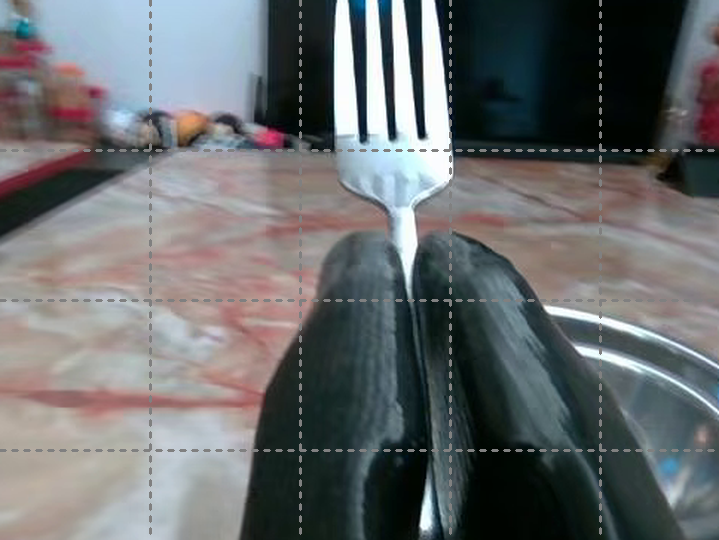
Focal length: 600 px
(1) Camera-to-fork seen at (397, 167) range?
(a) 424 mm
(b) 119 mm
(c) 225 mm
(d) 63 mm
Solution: (b)
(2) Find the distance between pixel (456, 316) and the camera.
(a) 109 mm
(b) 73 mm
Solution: (b)
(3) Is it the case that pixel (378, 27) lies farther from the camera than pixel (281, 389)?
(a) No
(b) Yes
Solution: (b)
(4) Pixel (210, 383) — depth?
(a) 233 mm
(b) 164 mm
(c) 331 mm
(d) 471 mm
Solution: (c)
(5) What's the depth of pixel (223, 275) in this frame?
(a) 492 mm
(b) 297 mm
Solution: (a)
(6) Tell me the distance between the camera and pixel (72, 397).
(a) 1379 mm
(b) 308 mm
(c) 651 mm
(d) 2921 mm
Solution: (b)
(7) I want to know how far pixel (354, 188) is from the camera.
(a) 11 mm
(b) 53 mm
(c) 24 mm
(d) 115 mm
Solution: (d)
